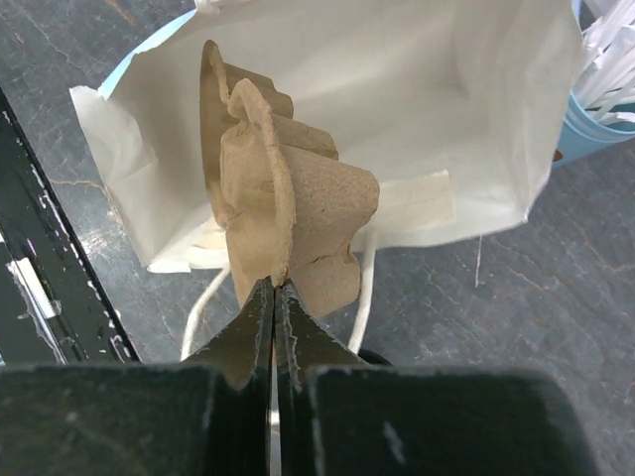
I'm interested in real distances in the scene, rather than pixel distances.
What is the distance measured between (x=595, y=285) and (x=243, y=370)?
58.3cm

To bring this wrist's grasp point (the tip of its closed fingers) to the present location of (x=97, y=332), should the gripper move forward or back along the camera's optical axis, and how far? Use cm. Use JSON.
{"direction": "forward", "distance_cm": 28.4}

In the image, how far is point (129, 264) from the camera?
1.473ft

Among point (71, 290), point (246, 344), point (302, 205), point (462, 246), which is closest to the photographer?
point (246, 344)

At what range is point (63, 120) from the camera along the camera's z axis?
1.496 feet

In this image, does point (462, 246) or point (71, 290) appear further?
point (462, 246)

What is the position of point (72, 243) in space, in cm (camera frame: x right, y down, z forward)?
(-26.5, 0.6, 44.1)

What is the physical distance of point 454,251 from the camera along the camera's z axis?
0.515 m

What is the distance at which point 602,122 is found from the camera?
16.56 inches

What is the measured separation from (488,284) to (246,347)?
0.483m

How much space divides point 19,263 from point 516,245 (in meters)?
0.561

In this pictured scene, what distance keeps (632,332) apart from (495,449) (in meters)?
0.632

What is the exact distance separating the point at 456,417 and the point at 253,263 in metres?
0.161

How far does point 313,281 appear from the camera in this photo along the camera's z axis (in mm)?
161

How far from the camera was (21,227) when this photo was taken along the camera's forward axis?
432 mm

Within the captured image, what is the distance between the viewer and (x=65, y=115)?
458 millimetres

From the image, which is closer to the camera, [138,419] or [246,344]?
[138,419]

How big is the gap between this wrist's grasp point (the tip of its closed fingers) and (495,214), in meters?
0.123

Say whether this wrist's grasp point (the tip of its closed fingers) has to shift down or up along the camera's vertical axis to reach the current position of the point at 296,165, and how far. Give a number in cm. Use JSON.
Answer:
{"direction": "up", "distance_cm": 4.1}

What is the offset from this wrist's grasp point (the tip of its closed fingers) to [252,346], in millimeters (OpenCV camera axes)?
(2, 5, -63)

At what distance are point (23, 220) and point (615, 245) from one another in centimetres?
68.9

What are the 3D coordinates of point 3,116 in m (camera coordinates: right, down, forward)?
(-0.349, -0.135, 0.444)

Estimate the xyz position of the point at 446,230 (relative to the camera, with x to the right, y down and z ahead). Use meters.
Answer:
(0.064, -0.004, 0.219)

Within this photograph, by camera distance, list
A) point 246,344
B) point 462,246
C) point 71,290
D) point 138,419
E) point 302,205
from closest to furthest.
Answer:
1. point 138,419
2. point 246,344
3. point 302,205
4. point 71,290
5. point 462,246

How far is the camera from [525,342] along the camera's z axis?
1.690 ft

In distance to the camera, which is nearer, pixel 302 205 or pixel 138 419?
pixel 138 419

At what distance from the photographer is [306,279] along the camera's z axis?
0.520ft
